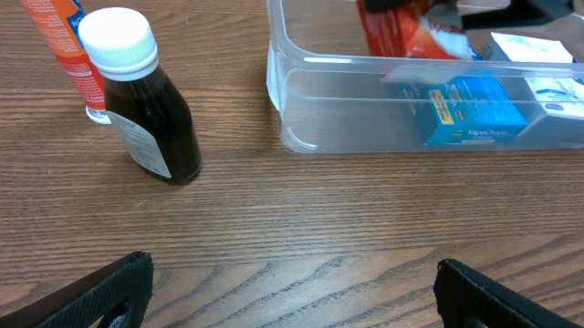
Judge whether pixel (442,56) lies more than 0.1 m away from the camera.
Yes.
How far away does the white packet at (529,49) sit from the point where this was shot? Answer in m. A rough figure will do.
Approx. 0.28 m.
I'd like the distance from the camera to the blue box at (470,105). Answer in m. A rough figure will do.
Approx. 0.22 m.
